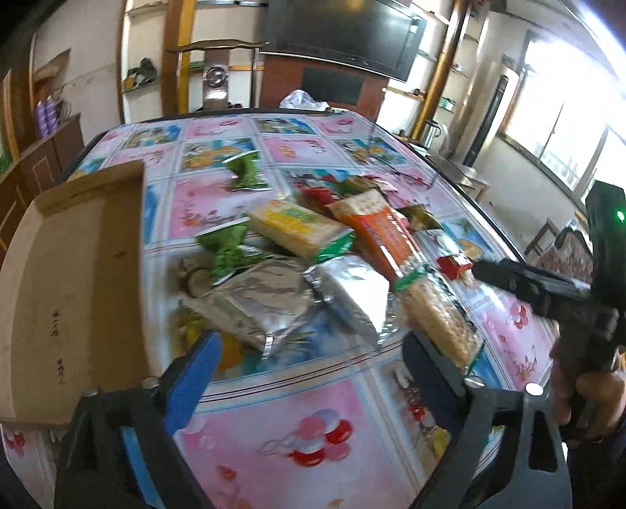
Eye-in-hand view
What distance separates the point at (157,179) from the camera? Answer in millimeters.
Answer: About 277 mm.
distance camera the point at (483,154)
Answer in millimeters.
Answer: About 2118 mm.
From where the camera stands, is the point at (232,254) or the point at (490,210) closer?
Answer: The point at (232,254).
